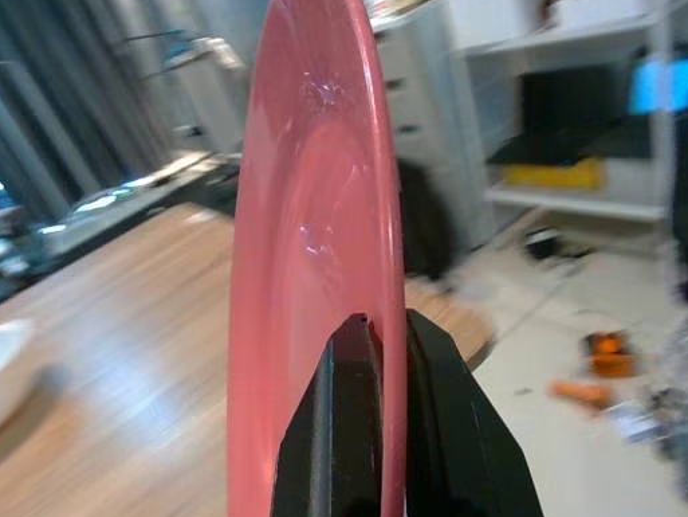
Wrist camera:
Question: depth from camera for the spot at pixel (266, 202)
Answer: around 20.0 centimeters

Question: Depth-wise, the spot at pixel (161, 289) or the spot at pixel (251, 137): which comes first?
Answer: the spot at pixel (251, 137)

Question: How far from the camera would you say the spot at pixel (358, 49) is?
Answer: around 8.7 centimeters

